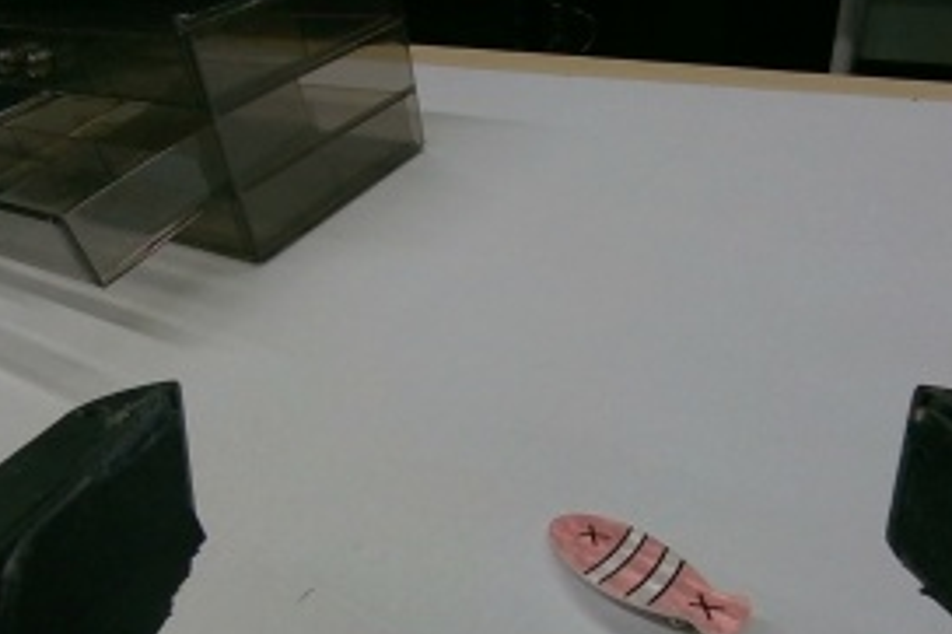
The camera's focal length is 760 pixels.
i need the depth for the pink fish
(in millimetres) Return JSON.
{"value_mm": 190}
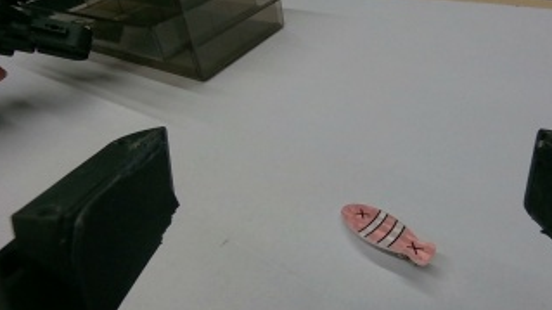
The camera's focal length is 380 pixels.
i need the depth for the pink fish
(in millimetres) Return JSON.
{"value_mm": 196}
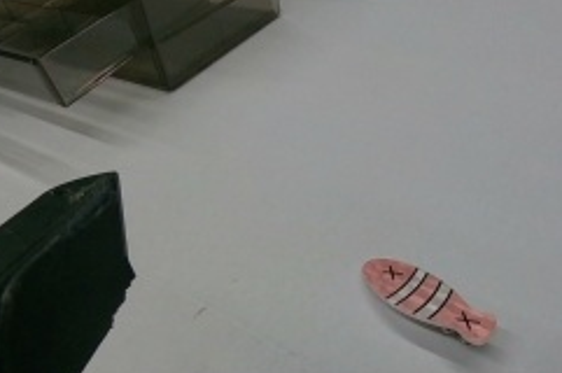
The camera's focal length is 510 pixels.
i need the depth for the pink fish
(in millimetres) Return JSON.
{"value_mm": 184}
